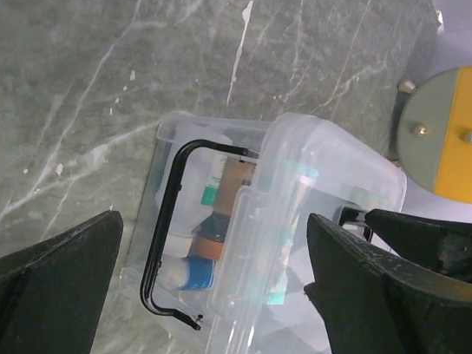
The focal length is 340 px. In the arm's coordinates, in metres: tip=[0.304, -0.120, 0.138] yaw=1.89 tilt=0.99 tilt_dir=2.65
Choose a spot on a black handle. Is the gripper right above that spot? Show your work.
Black handle: at (180, 160)
Spot straight below the gripper: (92, 174)
Gap right in the picture ≈ 0.021 m
Gap up in the picture ≈ 0.016 m
Picture right, in the arm's axes = (cos(yaw), sin(yaw)) = (cos(1.89), sin(1.89)) = (-0.314, 0.949)
Picture up, in the arm's axes = (-sin(yaw), cos(yaw)) = (-0.949, -0.314)
Move = gap right × picture right + gap up × picture up = 0.021 × (-0.314, 0.949) + 0.016 × (-0.949, -0.314) = (-0.022, 0.015) m
Goal = tip + move = (0.304, -0.120) + (-0.022, 0.015) = (0.282, -0.105) m
Distance to move = √((-0.022)² + 0.015²) = 0.027 m
Lined up (within 0.02 m)? 0.027 ≥ 0.02, so no
